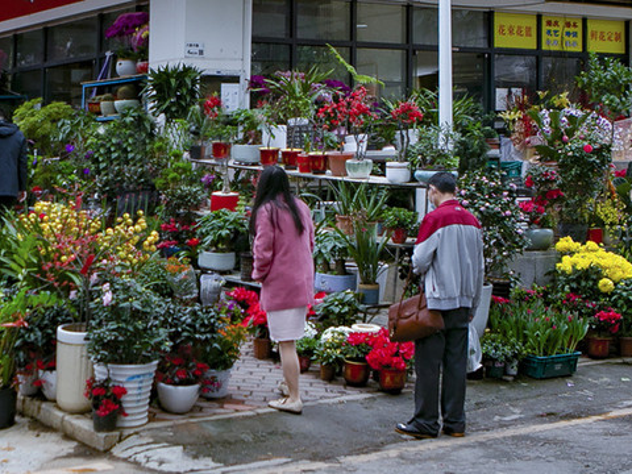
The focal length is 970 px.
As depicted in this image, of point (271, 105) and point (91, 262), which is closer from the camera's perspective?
point (91, 262)

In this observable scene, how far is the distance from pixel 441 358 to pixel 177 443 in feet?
6.04

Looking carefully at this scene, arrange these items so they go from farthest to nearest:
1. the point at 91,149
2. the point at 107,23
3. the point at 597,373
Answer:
1. the point at 107,23
2. the point at 91,149
3. the point at 597,373

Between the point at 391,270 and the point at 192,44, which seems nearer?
the point at 391,270

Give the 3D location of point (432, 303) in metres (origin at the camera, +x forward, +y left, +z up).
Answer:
(6.42, -0.74, -0.43)

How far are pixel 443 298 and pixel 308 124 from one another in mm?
5313

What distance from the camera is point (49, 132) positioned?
13.5 meters

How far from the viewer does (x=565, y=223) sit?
36.9 feet

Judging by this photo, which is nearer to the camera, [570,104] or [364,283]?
[364,283]

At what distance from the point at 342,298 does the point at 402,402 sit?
1333 millimetres

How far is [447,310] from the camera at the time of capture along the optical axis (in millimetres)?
6452

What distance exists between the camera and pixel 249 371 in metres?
8.03

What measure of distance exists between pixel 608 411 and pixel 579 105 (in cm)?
758

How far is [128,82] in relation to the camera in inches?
530

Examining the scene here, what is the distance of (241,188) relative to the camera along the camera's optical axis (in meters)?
11.4

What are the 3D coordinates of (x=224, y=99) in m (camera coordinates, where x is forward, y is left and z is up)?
(12.79, 1.21, 1.82)

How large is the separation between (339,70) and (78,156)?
4196mm

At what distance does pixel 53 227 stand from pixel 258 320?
209 cm

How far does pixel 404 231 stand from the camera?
9.32 m

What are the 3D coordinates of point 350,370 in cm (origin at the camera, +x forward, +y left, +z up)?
(768, -26, -105)

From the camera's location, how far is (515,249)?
355 inches

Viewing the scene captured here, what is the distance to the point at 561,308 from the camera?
9.39 meters

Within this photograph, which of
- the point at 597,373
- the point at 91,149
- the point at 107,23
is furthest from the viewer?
the point at 107,23
